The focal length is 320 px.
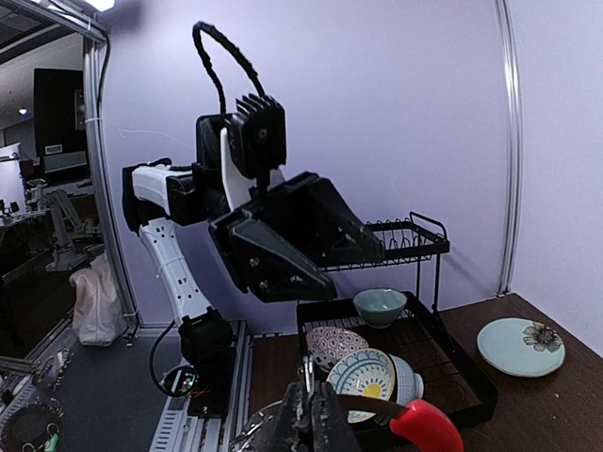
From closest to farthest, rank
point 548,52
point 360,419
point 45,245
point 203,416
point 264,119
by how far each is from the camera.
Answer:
point 264,119 < point 360,419 < point 203,416 < point 548,52 < point 45,245

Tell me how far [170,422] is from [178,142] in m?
0.546

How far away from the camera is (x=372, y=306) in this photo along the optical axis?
69.8cm

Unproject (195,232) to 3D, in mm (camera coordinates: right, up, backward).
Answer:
(-242, -20, -676)

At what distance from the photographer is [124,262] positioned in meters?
0.687

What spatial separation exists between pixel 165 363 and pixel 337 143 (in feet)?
1.963

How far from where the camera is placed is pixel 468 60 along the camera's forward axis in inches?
25.25

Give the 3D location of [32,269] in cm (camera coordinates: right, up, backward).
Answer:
(-341.9, -58.4, -295.8)

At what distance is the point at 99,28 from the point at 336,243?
0.698 meters

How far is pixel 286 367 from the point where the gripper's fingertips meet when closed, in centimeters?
53.8

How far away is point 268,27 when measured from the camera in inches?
23.12

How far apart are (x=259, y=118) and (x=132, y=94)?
574 millimetres

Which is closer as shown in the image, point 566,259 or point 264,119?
point 264,119

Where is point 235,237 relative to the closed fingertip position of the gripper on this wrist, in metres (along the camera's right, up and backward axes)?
(-0.050, 0.045, -0.124)

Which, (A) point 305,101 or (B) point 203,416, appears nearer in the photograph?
(B) point 203,416

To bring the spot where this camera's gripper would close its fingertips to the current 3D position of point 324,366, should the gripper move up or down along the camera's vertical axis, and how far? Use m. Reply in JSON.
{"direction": "down", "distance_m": 0.190}

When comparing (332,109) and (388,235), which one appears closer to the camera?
(332,109)

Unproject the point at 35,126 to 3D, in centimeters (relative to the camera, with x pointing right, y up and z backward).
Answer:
(-64.4, 23.0, -54.8)

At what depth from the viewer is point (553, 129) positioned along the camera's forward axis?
564 millimetres

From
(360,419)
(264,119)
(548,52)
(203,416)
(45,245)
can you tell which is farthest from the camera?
(45,245)

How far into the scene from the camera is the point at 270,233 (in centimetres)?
21.7

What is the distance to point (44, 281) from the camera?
2792 mm

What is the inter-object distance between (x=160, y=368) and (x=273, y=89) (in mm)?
628

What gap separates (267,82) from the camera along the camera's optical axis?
2.034ft

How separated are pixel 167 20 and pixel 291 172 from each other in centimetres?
44.8

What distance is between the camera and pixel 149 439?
38.9 centimetres

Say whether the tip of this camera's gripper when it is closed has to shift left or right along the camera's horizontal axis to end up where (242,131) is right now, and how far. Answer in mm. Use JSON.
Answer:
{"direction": "left", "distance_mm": 41}
